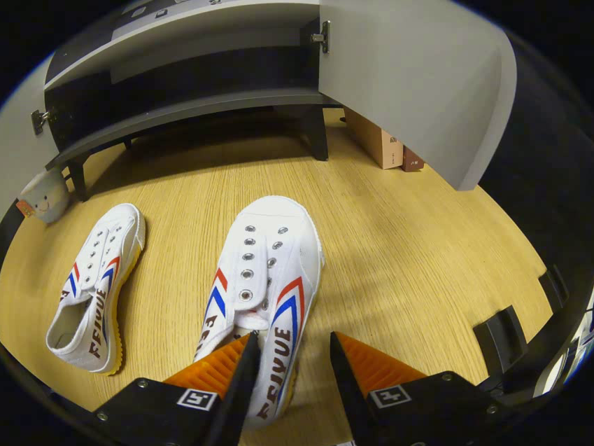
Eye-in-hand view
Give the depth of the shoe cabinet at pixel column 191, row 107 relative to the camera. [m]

0.226 m

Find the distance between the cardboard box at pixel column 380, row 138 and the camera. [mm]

281 mm

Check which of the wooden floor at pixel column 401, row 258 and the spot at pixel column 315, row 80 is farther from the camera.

The spot at pixel column 315, row 80

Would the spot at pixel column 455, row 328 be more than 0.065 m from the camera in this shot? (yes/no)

Yes

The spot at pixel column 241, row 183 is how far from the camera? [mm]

283 mm

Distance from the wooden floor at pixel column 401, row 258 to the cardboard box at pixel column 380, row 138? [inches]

7.7 in

